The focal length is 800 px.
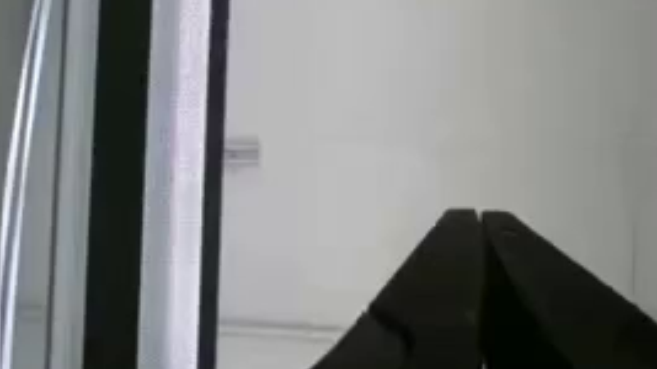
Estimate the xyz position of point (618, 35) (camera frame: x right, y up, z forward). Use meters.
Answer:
(0.214, 0.109, 0.564)

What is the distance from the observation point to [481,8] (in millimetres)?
586

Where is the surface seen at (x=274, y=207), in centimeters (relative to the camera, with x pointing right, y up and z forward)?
(-4.0, -1.7, 63.0)

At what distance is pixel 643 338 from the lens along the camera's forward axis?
0.068m

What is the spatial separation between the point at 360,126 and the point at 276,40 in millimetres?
95

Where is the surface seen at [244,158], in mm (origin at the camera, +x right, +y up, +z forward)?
(-63, 21, 634)

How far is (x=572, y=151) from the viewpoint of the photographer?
576mm

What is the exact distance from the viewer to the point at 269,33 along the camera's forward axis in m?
0.625

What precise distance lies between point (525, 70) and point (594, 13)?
6.6 cm

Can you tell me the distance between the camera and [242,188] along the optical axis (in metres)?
0.635

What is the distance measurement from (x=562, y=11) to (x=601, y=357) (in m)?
0.548

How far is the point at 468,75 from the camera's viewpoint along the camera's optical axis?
591mm

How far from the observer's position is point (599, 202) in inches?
22.58

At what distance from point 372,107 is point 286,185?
3.55 inches

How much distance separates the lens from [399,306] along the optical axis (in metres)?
0.077

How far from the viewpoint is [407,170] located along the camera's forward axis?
0.605 m
